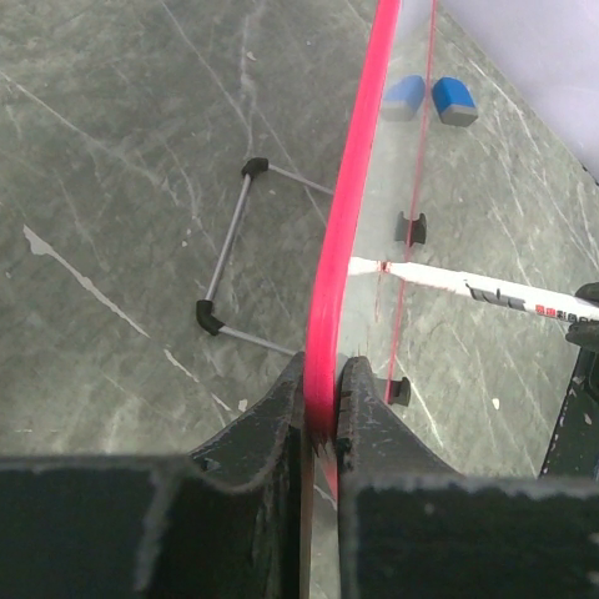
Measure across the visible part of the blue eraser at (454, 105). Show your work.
True size ~ 6.0 cm
Endpoints: (443, 77), (463, 127)
Apparent size = sqrt((463 - 443)**2 + (127 - 77)**2) = 54 px
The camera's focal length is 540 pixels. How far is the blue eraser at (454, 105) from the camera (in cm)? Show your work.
Depth = focal length * true size / apparent size = 540 * 6.0 / 54 = 60.0 cm
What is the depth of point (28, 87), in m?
0.36
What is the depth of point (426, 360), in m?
0.47
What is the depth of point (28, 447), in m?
0.29
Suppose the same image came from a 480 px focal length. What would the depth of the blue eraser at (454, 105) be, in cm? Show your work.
Depth = focal length * true size / apparent size = 480 * 6.0 / 54 = 53.3 cm
